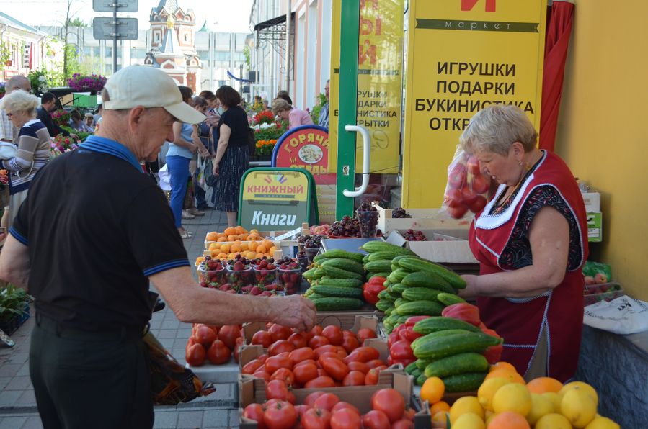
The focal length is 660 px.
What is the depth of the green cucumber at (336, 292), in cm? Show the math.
Edge pixels: (311, 290), (362, 293)
True size ≈ 26.3 cm
Apparent size = √((362 - 311)² + (293 - 290)²) = 51 px
Depth = focal length · true size / apparent size = 660 · 26.3 / 51 = 340.4 cm
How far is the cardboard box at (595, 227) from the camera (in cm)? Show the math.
Edge pixels: (594, 212), (595, 242)
True size ≈ 22.3 cm
Apparent size = √((595 - 594)² + (242 - 212)²) = 30 px
Depth = focal length · true size / apparent size = 660 · 22.3 / 30 = 490.6 cm
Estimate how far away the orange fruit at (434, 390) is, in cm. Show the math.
Edge pixels: (432, 377), (432, 404)
True size ≈ 9.6 cm
Apparent size = 404 - 377 = 27 px
Depth = focal length · true size / apparent size = 660 · 9.6 / 27 = 234.7 cm
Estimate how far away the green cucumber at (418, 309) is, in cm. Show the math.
Edge pixels: (395, 308), (442, 309)
True size ≈ 20.3 cm
Apparent size = √((442 - 395)² + (309 - 308)²) = 47 px
Depth = focal length · true size / apparent size = 660 · 20.3 / 47 = 285.1 cm
